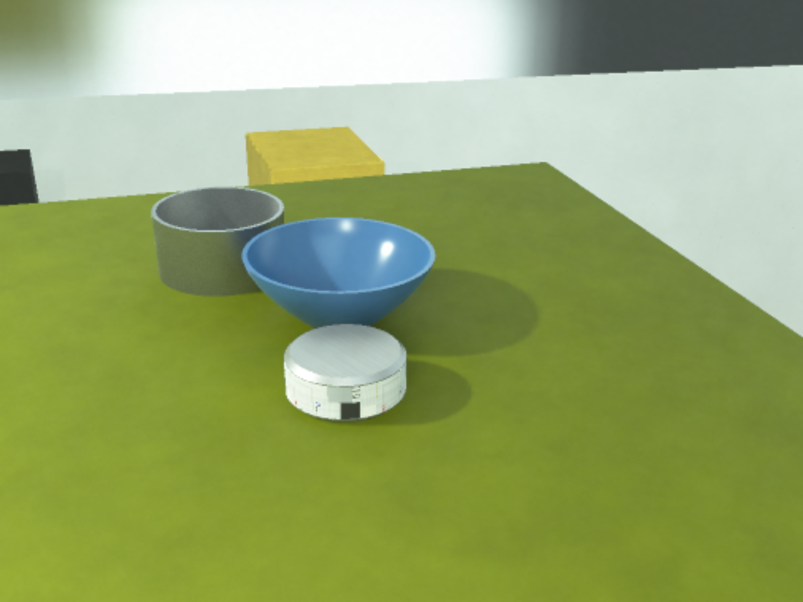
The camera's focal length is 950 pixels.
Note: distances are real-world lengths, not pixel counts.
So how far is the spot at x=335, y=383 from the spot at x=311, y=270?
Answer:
8.1 inches
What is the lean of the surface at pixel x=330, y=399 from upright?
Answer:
0°
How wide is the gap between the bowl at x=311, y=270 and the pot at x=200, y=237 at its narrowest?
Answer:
0.4 inches
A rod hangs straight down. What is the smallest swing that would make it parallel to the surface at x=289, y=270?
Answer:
41°
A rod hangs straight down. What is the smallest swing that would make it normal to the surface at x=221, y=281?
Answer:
90°
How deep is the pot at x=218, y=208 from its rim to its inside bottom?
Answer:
2.1 inches
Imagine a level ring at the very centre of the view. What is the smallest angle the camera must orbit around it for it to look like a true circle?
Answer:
64°
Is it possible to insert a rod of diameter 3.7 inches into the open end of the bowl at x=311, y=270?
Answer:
yes
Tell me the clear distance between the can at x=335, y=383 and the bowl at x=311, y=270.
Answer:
0.5 inches
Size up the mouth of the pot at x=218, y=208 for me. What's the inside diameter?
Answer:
4.1 inches
